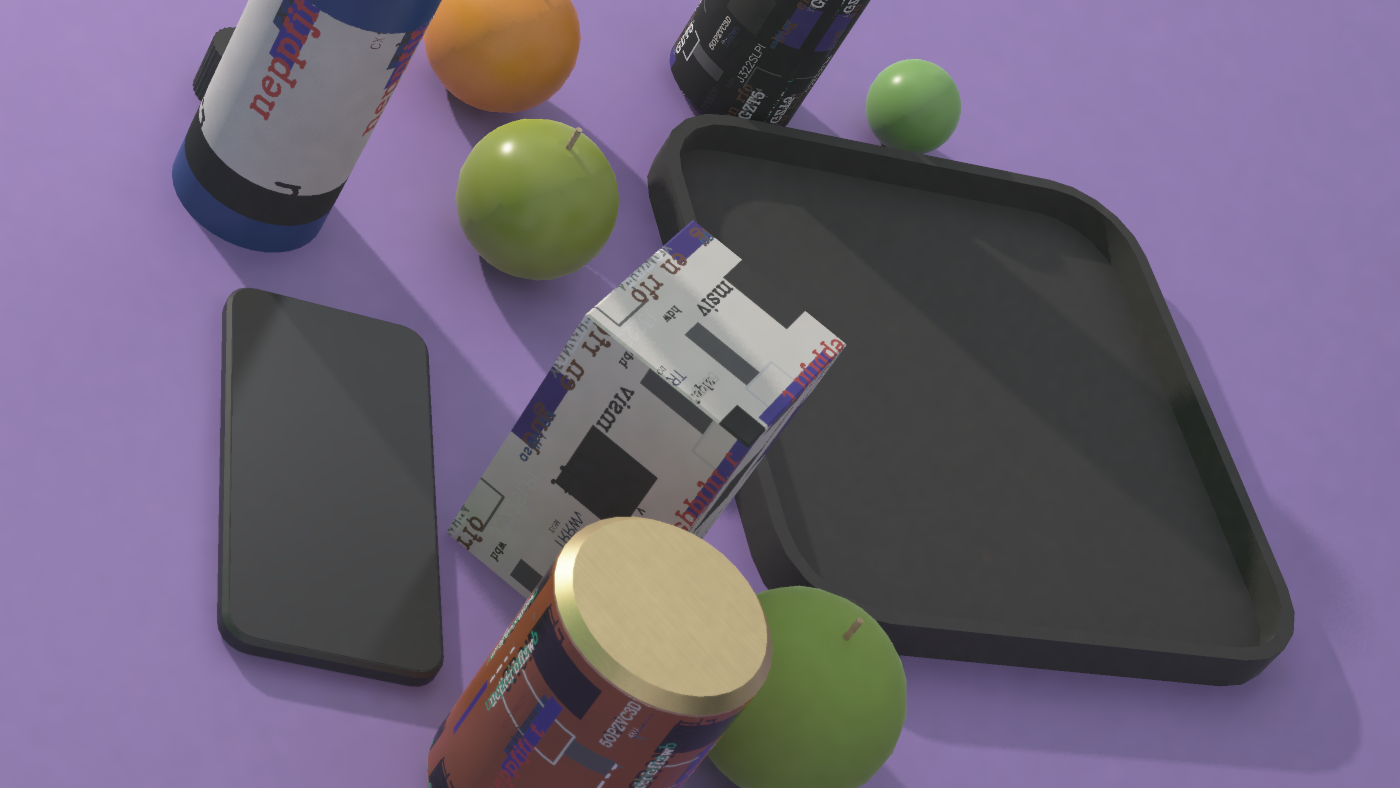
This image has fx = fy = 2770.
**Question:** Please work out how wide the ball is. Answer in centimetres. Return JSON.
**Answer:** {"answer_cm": 4.2}

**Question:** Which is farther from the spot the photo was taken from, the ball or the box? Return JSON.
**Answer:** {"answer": "ball"}

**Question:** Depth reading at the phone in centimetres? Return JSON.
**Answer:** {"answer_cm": 95.0}

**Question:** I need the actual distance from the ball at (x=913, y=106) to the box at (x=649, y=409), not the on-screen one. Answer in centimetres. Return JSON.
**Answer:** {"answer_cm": 36.1}

